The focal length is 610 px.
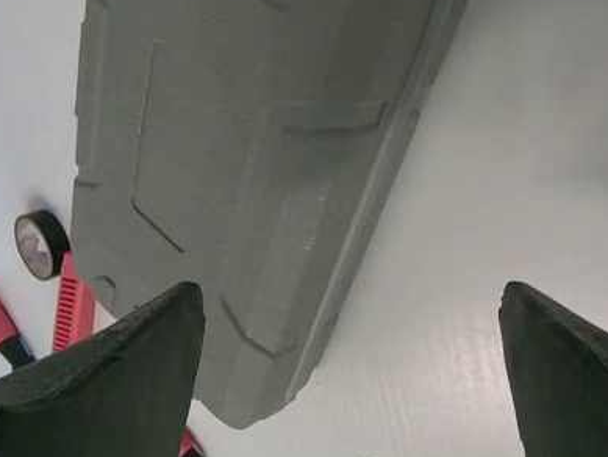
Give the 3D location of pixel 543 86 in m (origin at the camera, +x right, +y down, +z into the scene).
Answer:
(0.066, -0.039, 0.163)

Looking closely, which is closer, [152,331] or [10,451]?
[10,451]

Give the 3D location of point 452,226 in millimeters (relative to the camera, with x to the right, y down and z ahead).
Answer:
(48, -1, 195)

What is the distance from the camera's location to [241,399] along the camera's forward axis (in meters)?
0.22

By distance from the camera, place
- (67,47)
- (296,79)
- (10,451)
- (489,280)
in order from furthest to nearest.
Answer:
(67,47) → (489,280) → (296,79) → (10,451)

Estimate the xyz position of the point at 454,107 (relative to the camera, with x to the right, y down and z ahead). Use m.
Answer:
(0.046, -0.037, 0.183)

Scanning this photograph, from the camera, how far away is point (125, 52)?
0.20 m

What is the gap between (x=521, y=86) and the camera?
0.17m

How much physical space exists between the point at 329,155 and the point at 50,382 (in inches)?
3.80

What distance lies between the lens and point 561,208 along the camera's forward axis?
0.556ft

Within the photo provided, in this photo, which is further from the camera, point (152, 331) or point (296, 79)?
point (296, 79)

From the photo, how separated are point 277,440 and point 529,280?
0.540 feet

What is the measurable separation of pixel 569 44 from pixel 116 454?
142 mm

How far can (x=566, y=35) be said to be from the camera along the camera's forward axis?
15.5cm

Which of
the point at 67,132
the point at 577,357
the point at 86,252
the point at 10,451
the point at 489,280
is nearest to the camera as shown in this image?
the point at 10,451

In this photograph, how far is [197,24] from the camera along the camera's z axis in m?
0.18

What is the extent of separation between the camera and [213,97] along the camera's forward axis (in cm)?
18.4

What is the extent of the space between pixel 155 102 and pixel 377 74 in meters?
0.08

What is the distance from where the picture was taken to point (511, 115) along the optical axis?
6.74 inches

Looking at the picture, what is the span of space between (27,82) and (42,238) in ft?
0.30

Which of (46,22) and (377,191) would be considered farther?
(46,22)

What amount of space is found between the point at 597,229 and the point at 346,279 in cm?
8.6

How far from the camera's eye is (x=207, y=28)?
17.8 centimetres
